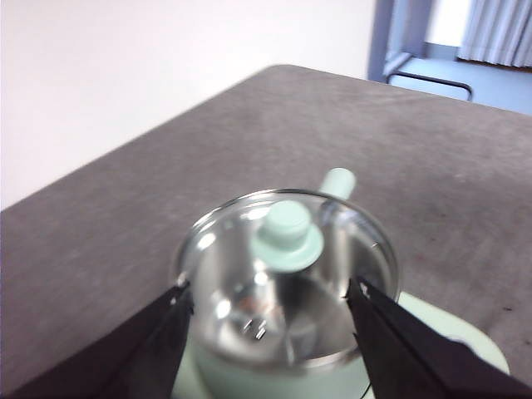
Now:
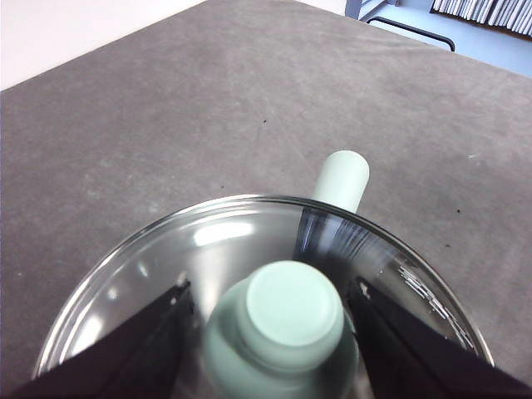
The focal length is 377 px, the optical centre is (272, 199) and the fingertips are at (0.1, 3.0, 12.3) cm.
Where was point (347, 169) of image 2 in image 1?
[339, 179]
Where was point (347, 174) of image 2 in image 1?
[339, 182]
